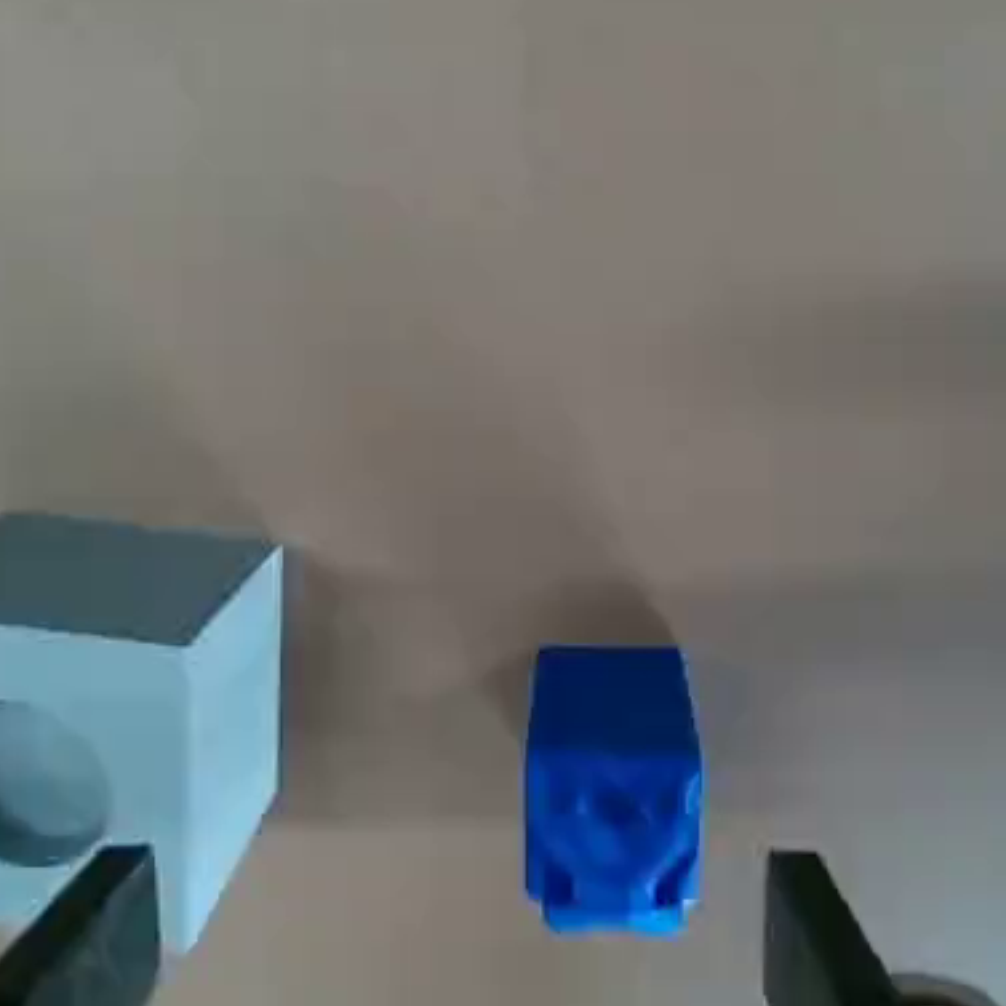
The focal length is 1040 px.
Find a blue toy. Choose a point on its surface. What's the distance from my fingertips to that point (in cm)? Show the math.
Where the fingertips would meet: pixel (467, 865), depth ≈ 15.6 cm
Blue toy: pixel (615, 748), depth ≈ 25.9 cm
Ahead = object depth − fingertip depth = 25.9 − 15.6 = 10.3 cm
Right of the fingertips ≈ 3.1 cm
Down from the fingertips ≈ 0.4 cm
Total distance = √(ahead² + right² + down²) = √(10.3² + 3.1² + 0.4²) = 10.8 cm
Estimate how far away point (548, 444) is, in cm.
30.6
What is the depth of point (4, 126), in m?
0.29
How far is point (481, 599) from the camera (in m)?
0.32
